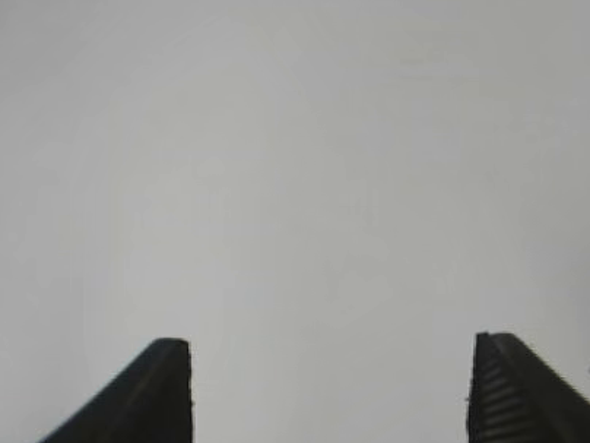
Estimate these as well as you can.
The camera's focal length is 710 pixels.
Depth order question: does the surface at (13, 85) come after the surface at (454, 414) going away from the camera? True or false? True
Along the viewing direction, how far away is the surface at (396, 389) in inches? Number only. 14.8
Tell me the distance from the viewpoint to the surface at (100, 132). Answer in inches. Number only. 19.3
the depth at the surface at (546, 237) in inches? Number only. 17.2
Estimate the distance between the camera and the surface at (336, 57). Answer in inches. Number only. 21.4
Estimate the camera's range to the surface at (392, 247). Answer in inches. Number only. 17.0
